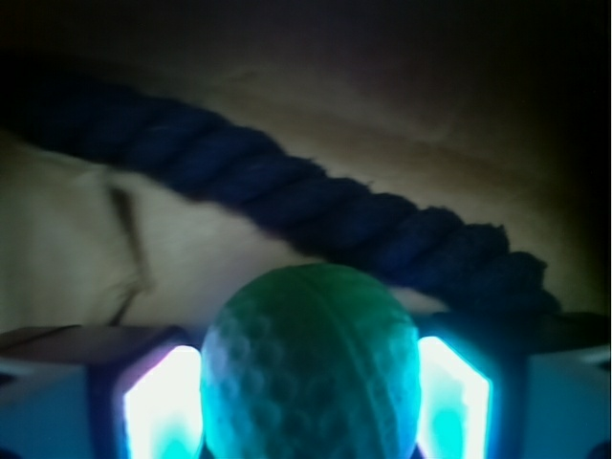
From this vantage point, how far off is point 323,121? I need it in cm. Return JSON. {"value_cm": 7.0}
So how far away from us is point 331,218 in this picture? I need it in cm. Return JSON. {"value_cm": 6.8}
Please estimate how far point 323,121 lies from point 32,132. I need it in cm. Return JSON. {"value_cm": 6.6}
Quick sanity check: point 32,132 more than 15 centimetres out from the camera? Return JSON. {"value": false}
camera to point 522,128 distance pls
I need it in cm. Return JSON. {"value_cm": 7.0}
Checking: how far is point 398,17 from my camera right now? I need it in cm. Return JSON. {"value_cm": 6.6}
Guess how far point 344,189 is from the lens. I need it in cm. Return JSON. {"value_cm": 6.8}
